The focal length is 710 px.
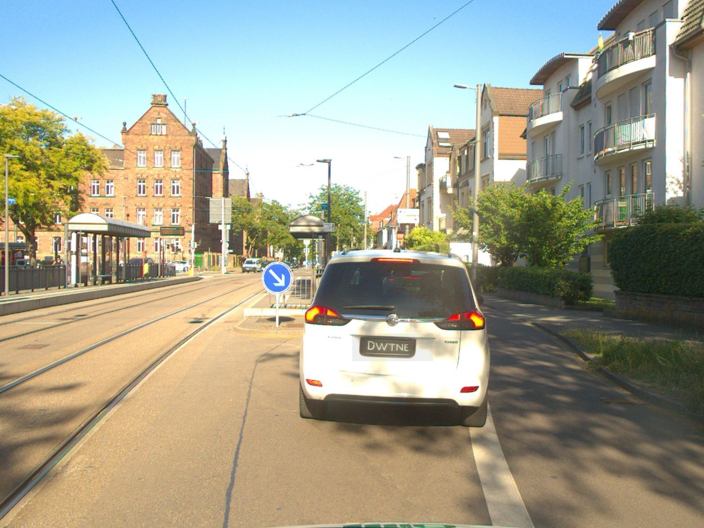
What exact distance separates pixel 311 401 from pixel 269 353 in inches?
203

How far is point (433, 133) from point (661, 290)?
175 feet

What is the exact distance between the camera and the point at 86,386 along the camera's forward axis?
8719 millimetres

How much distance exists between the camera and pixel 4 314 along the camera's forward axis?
19.1 meters

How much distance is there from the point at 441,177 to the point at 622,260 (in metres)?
49.0

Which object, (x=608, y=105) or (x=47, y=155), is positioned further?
(x=47, y=155)

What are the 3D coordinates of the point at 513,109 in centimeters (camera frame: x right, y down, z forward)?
(1145, -1045, 5013)

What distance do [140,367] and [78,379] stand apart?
45.3 inches

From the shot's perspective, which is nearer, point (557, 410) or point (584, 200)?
point (557, 410)

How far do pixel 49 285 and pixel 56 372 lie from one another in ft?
67.4

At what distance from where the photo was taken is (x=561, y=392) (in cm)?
891

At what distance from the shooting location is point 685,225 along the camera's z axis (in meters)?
15.9

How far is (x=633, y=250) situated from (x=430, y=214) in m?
51.4

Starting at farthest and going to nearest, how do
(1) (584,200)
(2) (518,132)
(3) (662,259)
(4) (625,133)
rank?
(2) (518,132) > (1) (584,200) > (4) (625,133) > (3) (662,259)

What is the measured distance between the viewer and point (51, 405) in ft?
25.0

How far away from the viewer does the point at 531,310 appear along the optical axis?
23114mm

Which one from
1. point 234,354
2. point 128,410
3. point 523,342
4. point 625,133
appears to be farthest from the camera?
point 625,133

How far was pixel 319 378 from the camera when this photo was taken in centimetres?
633

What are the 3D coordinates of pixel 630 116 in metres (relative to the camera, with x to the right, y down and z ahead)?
(10.94, -5.53, 27.76)

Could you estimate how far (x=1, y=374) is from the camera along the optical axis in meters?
9.58

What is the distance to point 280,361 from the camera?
11019 millimetres

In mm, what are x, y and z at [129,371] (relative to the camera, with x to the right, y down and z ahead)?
(-3071, 1408, 9862)
